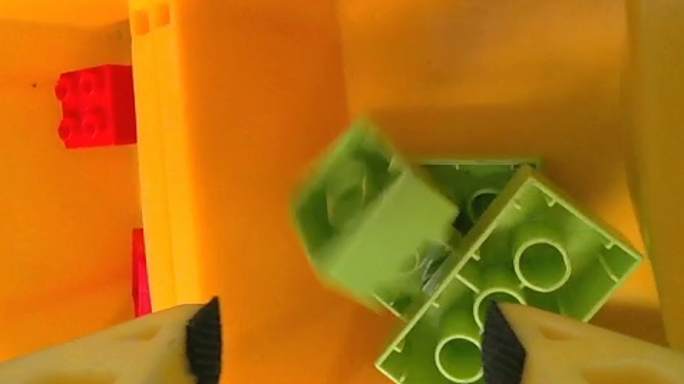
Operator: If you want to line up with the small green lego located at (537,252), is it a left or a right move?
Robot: Right
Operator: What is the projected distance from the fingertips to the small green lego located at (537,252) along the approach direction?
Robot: ~43 millimetres
